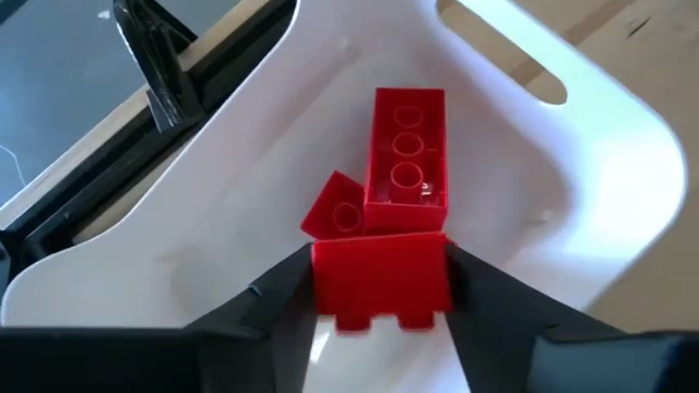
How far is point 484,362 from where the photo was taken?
0.252ft

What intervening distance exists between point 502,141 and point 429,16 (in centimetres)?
7.3

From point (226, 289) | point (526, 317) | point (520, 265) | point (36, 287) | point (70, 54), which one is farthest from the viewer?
point (70, 54)

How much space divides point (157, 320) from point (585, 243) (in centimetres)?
19.5

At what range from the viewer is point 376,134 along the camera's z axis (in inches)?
5.94

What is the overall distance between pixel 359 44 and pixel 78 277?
160 mm

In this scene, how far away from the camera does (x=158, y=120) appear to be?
0.17 metres

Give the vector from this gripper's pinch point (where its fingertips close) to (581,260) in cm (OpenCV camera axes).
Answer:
(6.6, 0.1, 0.7)

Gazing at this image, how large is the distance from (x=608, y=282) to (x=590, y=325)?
0.154ft

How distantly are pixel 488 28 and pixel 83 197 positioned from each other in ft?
0.78

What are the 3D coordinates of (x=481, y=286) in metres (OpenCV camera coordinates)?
(0.028, 0.019, 0.078)

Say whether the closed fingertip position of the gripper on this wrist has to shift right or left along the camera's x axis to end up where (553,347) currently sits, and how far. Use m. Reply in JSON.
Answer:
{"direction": "right", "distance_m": 0.021}

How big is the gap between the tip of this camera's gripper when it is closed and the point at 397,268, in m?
0.02

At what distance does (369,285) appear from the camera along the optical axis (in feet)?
0.29

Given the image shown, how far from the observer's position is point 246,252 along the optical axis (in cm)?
19.2

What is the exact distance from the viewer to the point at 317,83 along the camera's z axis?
0.601 feet

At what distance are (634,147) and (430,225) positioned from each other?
2.65 inches

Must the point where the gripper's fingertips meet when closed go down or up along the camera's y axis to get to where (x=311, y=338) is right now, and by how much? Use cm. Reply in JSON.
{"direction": "down", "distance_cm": 1.8}

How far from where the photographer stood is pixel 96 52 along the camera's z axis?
125.5 centimetres

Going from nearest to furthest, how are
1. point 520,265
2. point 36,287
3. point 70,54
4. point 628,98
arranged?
1. point 628,98
2. point 36,287
3. point 520,265
4. point 70,54

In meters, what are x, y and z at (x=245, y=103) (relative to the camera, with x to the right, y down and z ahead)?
(-0.045, -0.040, 0.148)

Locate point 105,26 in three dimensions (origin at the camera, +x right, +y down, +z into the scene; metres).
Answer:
(-0.885, -0.621, 1.255)

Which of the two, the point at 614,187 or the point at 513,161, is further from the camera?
the point at 513,161

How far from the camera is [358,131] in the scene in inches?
7.33

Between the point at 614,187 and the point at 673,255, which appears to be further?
the point at 673,255

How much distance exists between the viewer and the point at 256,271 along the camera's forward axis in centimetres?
19.1

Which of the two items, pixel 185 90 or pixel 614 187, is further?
pixel 185 90
